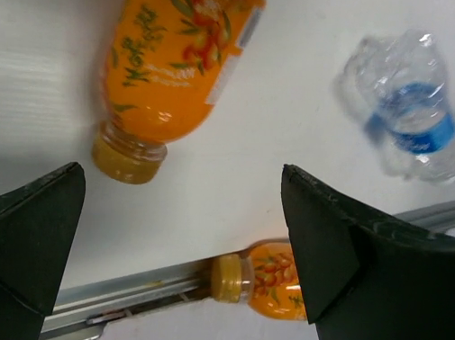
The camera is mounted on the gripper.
Is the blue label located at x=432, y=141 left or right of the robot hand?
Right
gripper axis vs the stubby orange bottle located at x=189, y=16: inside 21 mm? Reply YES or NO.
NO
What's the forward offset of the blue label located at x=432, y=141 from the fingertips along the tool axis?
Approx. 120 mm
